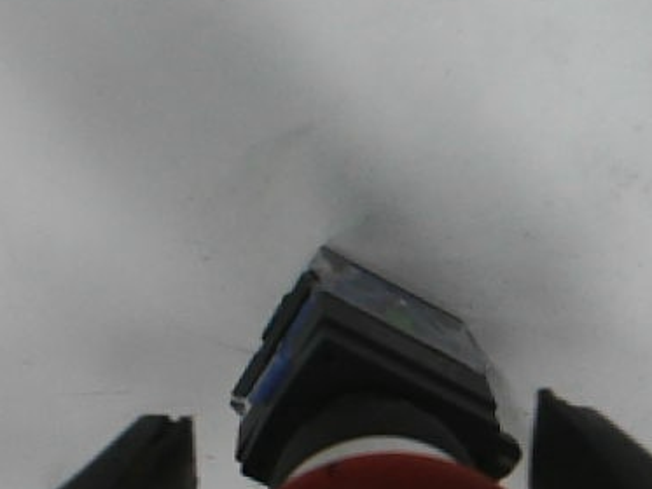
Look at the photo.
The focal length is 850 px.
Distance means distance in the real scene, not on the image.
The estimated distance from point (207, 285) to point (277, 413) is 4.2 centimetres.
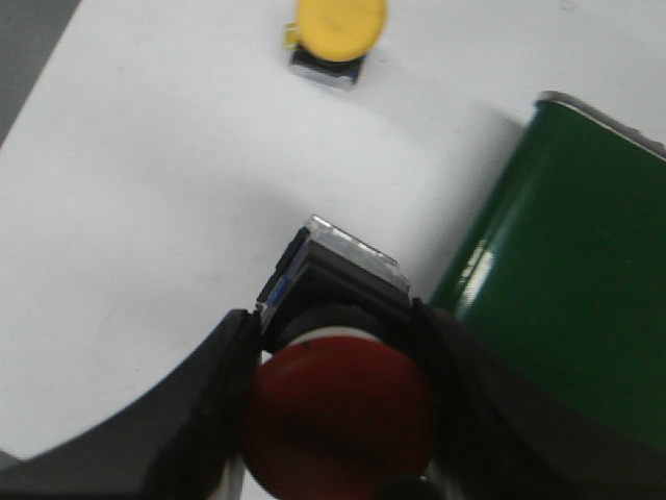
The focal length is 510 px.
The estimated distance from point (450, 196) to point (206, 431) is 23.9 centimetres.
